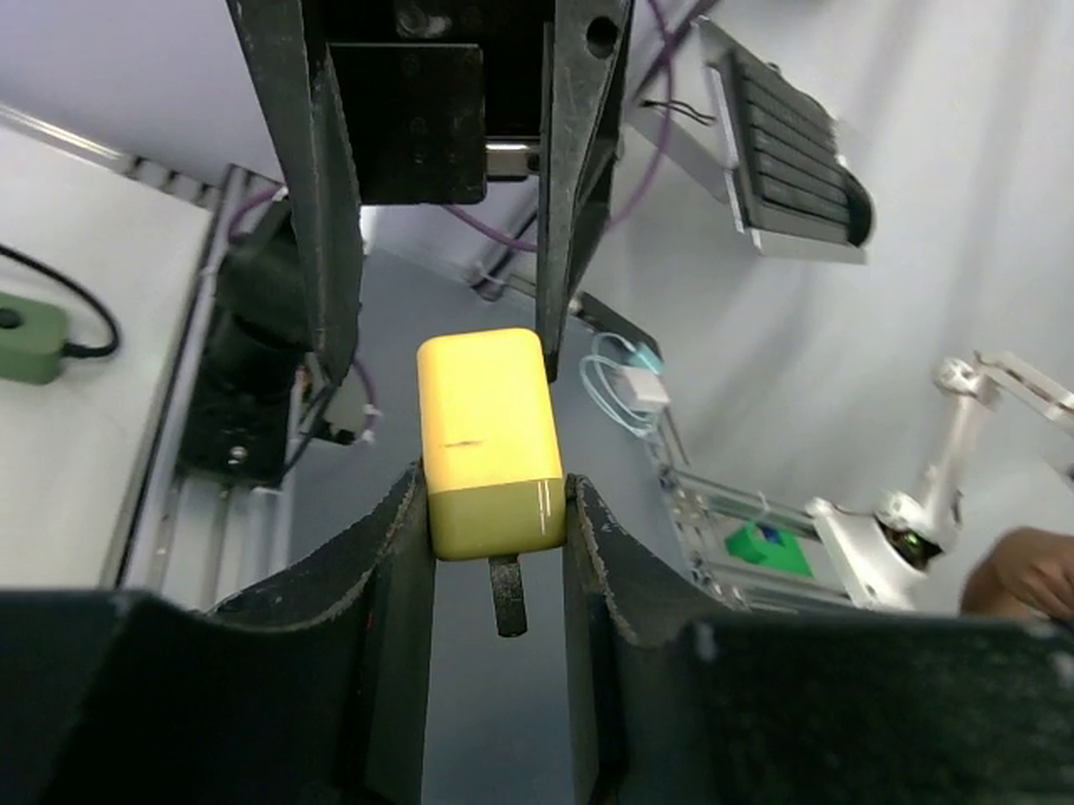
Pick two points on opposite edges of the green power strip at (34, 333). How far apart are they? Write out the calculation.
Physical span ≈ 5.3 cm
Endpoints: (34, 301), (34, 383)
Span in the image = 383 − 301 = 82 px
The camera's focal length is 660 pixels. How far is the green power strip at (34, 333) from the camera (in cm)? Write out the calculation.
Distance = focal length × physical span / span in the image = 660 × 5.3 / 82 = 42.7 cm
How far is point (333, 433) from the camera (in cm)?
51.8
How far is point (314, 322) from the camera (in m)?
0.15
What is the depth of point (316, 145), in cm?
14.6
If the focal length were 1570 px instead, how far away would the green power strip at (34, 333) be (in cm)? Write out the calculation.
Distance = focal length × physical span / span in the image = 1570 × 5.3 / 82 = 101.5 cm
